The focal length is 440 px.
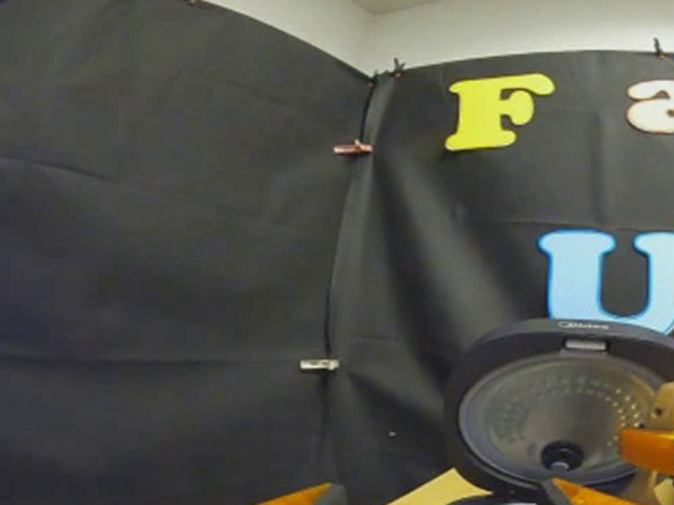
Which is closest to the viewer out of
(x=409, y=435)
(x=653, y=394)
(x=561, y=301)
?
(x=653, y=394)

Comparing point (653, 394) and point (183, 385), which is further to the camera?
point (183, 385)

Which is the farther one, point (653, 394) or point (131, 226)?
point (131, 226)

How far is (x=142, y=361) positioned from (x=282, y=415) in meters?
0.404

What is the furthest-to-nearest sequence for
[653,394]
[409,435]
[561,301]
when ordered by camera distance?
[409,435]
[561,301]
[653,394]

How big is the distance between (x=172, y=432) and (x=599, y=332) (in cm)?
89.5

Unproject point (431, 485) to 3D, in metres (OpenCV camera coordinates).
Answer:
(0.165, 0.515, 0.712)

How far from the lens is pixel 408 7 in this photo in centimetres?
146.1

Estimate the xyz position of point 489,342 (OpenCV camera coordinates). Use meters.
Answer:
(0.120, 0.080, 0.319)

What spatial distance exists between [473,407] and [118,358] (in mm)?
739

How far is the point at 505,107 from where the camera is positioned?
97.3 cm

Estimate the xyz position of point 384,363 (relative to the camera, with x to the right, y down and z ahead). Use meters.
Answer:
(0.115, 0.321, 1.058)

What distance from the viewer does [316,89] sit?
1172mm

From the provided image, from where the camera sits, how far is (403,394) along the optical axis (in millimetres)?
1016

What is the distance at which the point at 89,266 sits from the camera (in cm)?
78.4

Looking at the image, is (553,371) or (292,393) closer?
(553,371)

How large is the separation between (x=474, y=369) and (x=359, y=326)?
77.5 cm

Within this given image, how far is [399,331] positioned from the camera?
3.467ft

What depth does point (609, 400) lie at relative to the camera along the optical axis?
30.4cm

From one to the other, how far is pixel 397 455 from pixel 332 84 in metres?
1.199

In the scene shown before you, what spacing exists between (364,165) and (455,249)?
40.0 centimetres

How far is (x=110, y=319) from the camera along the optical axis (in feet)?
2.621

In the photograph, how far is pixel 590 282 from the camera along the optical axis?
0.784 metres
